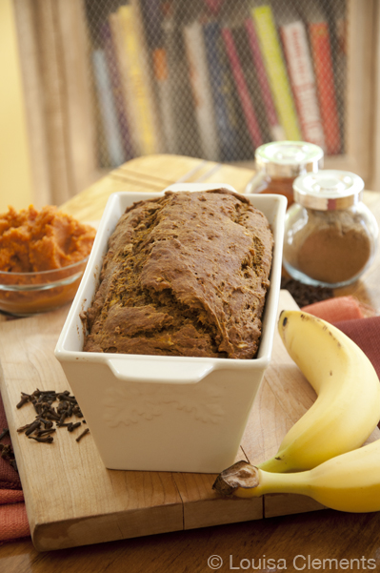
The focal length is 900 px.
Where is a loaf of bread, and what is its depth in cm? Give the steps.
Position in the image: (183, 278)
Opposite edges: (84, 347), (267, 221)
Size in pixels = √((267 − 84)² + (347 − 221)²) = 222 px
Actual size ≈ 12.9 cm
Distance from the camera = focal length × actual size / size in pixels = 900 × 12.9 / 222 = 52.3 cm
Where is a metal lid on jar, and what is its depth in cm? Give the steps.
Position in the image: (328, 190)
Opposite edges: (293, 191), (363, 188)
Size in pixels = √((363 − 293)² + (191 − 188)²) = 70 px
Actual size ≈ 5.2 cm
Distance from the camera = focal length × actual size / size in pixels = 900 × 5.2 / 70 = 66.9 cm
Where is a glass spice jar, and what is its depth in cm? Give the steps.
Position in the image: (284, 166)
Opposite edges: (246, 189), (320, 147)
Size in pixels = √((320 − 246)² + (189 − 147)²) = 85 px
Actual size ≈ 7.1 cm
Distance from the camera = focal length × actual size / size in pixels = 900 × 7.1 / 85 = 75.2 cm
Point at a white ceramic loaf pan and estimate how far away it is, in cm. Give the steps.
Position in the image: (167, 386)
Opposite edges: (150, 469), (198, 186)
Size in pixels = √((198 − 150)² + (469 − 186)²) = 287 px
Actual size ≈ 15.5 cm
Distance from the camera = focal length × actual size / size in pixels = 900 × 15.5 / 287 = 48.6 cm
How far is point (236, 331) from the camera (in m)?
0.501
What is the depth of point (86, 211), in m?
0.848
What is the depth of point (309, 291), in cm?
70.3
